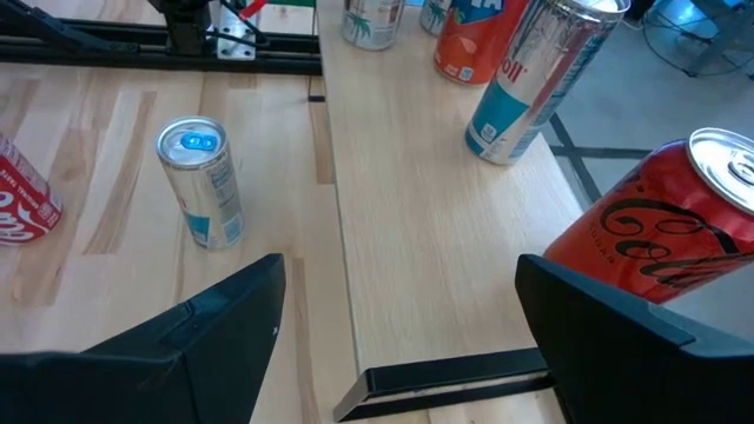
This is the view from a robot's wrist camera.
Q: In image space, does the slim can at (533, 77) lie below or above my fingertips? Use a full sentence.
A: The slim can at (533, 77) appears above the fingertips in the image.
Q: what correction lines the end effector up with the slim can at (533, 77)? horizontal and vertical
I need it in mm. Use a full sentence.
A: The gripper is lined up with the slim can at (533, 77) once it moves 93 mm to the right and 48 mm up.
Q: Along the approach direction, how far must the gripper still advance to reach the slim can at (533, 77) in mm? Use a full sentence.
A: Depth-wise, along the approach, the slim can at (533, 77) lies in front of the fingers by 172 mm.
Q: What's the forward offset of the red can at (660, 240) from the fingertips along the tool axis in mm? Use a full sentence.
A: Measured along the approach axis, the fingertips are short of the red can at (660, 240) by 67 mm.
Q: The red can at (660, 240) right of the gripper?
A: yep
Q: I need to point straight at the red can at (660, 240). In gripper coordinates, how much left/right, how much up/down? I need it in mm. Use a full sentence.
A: The in-plane displacement from the gripper axis to the red can at (660, 240) amounts to 123 mm to the right and 21 mm down.
